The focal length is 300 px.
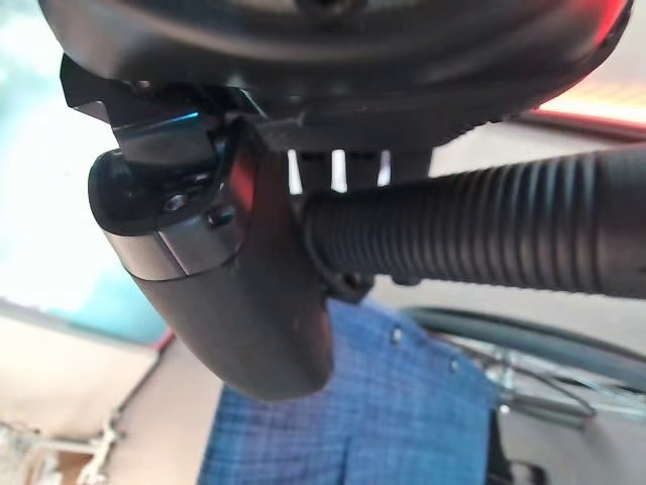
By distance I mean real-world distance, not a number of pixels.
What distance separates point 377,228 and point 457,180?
0.02 meters

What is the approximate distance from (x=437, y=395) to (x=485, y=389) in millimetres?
137

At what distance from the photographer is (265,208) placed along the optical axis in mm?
66

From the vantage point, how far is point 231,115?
6.1 cm

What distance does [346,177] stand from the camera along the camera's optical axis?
0.12 metres

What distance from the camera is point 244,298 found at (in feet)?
0.22

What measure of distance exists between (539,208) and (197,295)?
67 millimetres

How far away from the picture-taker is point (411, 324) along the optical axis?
300 mm

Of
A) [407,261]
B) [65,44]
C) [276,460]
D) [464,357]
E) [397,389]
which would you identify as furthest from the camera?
[464,357]

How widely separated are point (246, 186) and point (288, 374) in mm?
58

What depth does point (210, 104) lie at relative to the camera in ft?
0.19

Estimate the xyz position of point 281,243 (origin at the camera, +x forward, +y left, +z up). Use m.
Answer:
(0.071, 0.010, 0.002)

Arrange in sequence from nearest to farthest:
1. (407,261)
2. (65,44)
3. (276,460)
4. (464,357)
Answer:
(65,44) < (407,261) < (276,460) < (464,357)

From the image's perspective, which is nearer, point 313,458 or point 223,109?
point 223,109

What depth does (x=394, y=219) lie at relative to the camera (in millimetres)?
69

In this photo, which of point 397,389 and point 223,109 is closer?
point 223,109

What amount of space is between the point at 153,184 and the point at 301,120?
0.105ft

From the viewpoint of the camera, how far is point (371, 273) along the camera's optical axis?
0.08 metres

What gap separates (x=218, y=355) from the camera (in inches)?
3.04

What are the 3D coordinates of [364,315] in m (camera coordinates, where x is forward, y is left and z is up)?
(0.254, -0.035, -0.054)

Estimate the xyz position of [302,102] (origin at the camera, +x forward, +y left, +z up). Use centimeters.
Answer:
(5.5, 0.4, 2.7)

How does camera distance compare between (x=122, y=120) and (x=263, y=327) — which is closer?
(x=122, y=120)

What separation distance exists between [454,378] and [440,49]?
0.37 m
